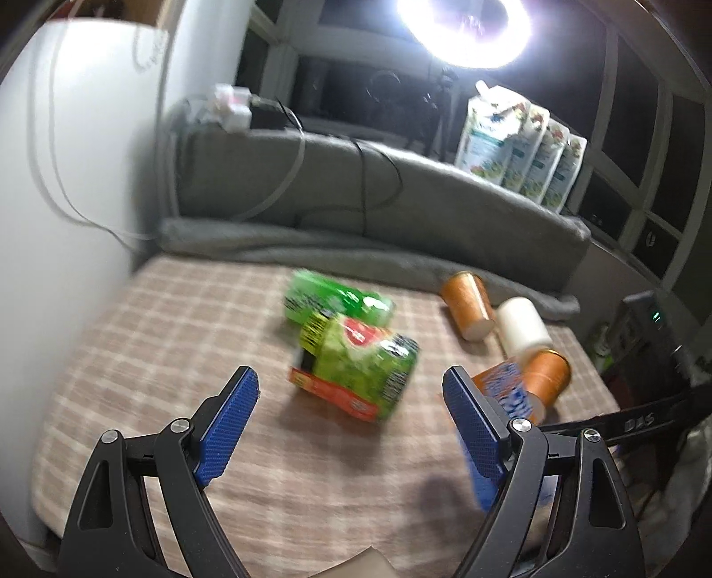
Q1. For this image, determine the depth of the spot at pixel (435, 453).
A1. Its depth is about 219 mm.

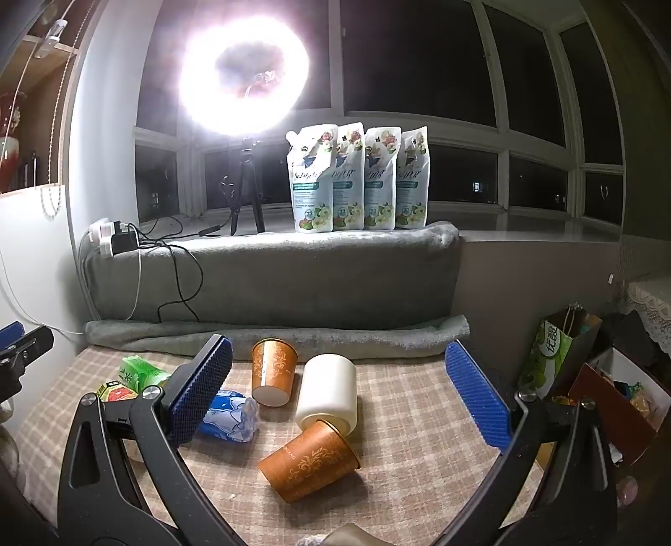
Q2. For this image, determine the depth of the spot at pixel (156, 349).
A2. Its depth is about 397 mm.

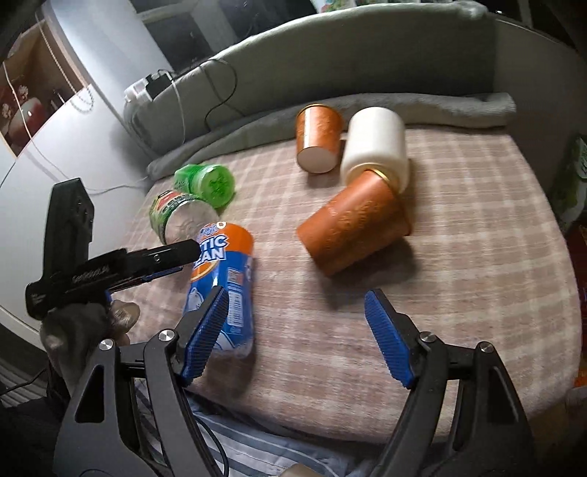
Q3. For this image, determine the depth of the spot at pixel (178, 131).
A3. Its depth is about 466 mm.

